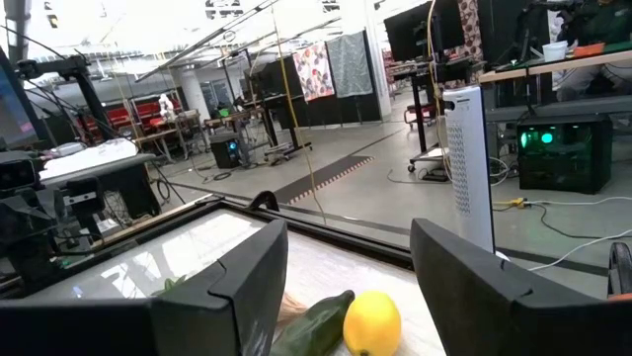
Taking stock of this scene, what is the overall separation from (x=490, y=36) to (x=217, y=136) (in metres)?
4.105

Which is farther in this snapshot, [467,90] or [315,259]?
[467,90]

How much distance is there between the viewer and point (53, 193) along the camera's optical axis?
1.541 feet

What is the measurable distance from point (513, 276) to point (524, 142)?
8.967ft

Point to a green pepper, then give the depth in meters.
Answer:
[318,323], 0.306 meters

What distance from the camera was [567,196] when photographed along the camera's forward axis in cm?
215.3

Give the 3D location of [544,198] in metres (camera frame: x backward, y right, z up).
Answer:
(-2.195, 1.557, -0.126)

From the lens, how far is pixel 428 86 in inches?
125.91

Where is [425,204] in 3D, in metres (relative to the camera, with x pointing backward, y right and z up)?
(-2.549, 0.840, -0.193)

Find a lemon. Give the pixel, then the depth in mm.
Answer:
(372, 323), 270 mm

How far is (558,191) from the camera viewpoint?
2.245 metres

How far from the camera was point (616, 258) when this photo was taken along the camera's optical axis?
0.288 meters

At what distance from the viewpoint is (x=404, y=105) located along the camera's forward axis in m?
6.199

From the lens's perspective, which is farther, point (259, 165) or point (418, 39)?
point (259, 165)

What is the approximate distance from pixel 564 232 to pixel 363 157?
2.659 meters

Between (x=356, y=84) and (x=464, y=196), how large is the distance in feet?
16.391

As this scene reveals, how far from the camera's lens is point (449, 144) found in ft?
4.878

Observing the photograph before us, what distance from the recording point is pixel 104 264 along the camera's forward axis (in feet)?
2.093

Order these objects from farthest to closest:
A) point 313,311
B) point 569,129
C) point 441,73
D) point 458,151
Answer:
point 441,73
point 569,129
point 458,151
point 313,311
